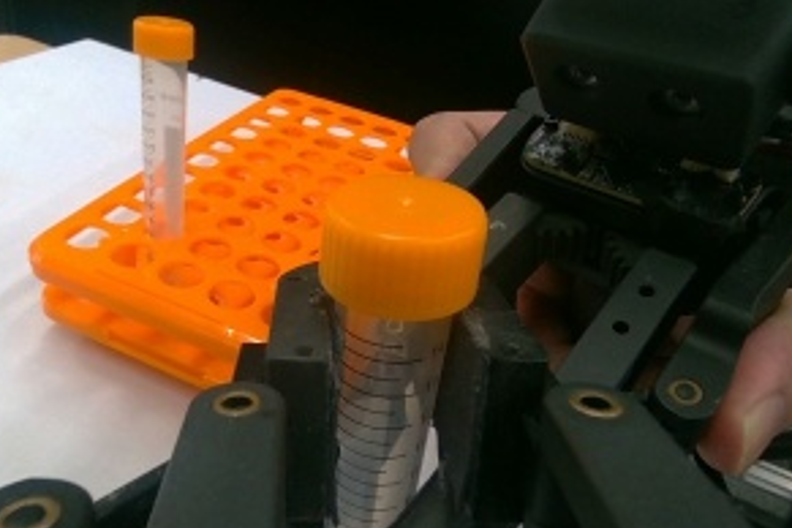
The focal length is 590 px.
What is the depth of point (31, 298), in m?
0.276
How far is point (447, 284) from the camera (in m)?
0.080
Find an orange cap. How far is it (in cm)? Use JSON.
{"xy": [401, 246], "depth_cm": 7.7}
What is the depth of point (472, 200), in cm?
8.5
